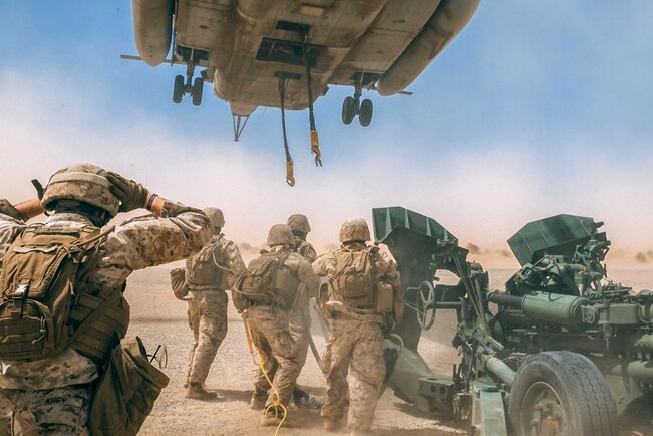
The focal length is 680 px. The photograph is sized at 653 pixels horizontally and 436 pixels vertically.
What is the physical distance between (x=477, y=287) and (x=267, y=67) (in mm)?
4508

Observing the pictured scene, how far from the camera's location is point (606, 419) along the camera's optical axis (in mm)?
4062

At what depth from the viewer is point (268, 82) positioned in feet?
33.4

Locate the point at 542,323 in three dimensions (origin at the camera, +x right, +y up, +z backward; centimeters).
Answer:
(200, -98, -622)

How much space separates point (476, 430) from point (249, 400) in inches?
157

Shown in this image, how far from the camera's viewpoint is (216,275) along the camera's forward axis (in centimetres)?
866

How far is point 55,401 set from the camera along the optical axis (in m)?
3.07

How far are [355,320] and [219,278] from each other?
7.84ft

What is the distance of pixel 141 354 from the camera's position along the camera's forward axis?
3283 mm

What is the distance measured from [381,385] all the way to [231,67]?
509 cm

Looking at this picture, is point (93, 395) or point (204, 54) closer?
point (93, 395)

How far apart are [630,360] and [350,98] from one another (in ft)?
22.1

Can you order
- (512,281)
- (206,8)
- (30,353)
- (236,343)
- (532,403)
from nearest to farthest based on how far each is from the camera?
(30,353) < (532,403) < (512,281) < (206,8) < (236,343)

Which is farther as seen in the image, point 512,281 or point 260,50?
point 260,50

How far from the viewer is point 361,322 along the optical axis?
271 inches

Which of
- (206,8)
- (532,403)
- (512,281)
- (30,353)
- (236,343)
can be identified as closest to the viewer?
(30,353)

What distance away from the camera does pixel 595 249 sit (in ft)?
21.3

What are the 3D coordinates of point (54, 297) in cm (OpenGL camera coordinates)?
(-111, -32, -298)

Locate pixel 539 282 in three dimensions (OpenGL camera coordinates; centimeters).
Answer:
(205, -62, -644)

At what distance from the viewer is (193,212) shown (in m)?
3.36

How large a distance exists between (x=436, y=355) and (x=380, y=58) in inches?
200

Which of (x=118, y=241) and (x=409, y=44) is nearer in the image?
(x=118, y=241)

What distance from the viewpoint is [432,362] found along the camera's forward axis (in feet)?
35.2
